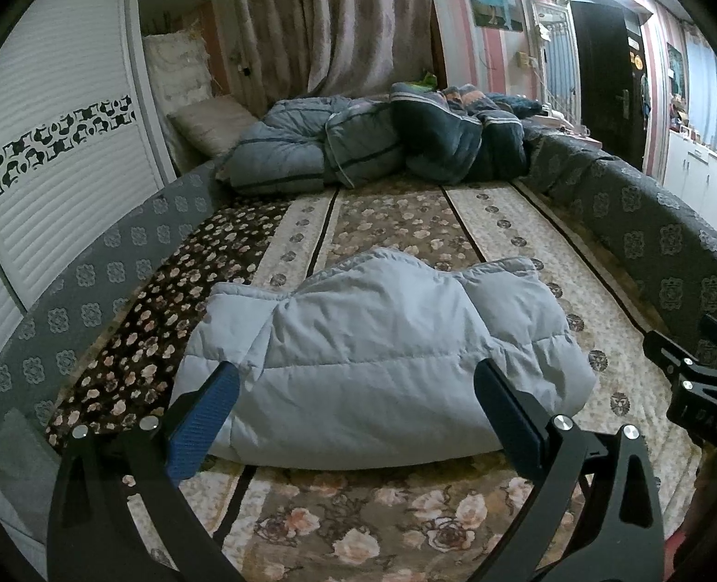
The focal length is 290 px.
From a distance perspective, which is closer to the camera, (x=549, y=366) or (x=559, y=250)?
(x=549, y=366)

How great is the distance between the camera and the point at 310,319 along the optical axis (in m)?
0.341

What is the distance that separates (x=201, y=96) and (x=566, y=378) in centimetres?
233.1

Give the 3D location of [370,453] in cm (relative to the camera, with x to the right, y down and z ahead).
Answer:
(1.4, 17.4, 26.9)

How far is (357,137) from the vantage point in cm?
106.7

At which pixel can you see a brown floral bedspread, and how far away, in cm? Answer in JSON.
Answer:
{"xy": [392, 224], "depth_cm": 83.1}

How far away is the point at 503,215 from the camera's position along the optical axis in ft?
2.630

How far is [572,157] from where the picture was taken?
671mm

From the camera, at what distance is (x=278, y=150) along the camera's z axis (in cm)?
111.2

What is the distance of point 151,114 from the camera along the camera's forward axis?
0.957 m

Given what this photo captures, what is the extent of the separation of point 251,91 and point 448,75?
144.8 centimetres

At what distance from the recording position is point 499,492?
9.82 inches

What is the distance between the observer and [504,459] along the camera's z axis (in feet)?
0.934

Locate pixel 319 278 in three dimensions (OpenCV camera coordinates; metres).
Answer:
(-0.058, -0.019, 0.415)

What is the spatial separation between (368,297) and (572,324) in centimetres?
42.4

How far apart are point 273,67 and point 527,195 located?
6.074 ft

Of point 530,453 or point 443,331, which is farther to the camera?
point 443,331

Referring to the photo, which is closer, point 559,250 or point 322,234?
point 559,250
